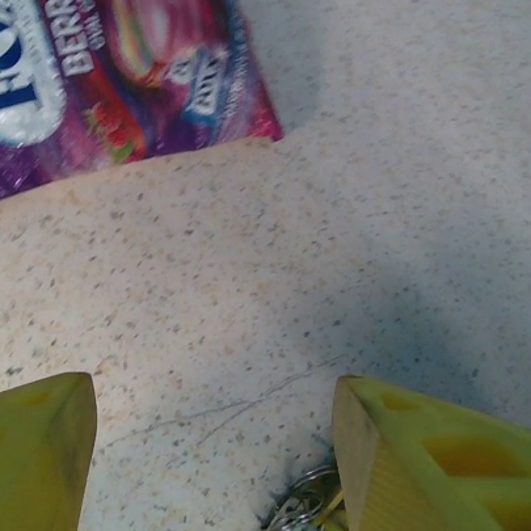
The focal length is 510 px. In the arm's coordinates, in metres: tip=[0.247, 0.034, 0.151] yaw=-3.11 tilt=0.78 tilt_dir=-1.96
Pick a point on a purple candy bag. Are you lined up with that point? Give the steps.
Purple candy bag: at (70, 46)
Spot straight below the gripper: (94, 362)
Error right in the picture ≈ -0.023 m
Error up in the picture ≈ 0.129 m
Picture right, in the arm's axes = (cos(yaw), sin(yaw)) = (cos(-3.11), sin(-3.11)) = (-1.000, -0.032)
Picture up, in the arm's axes = (-sin(yaw), cos(yaw)) = (0.032, -1.000)
Move = error right × picture right + error up × picture up = -0.023 × (-1.000, -0.032) + 0.129 × (0.032, -1.000) = (0.027, -0.128) m
New position = tip + move = (0.247, 0.034) + (0.027, -0.128) = (0.274, -0.094) m
Length of the move = √(0.027² + (-0.128)²) = 0.131 m
Lined up (within 0.02 m)? 0.131 ≥ 0.02, so no
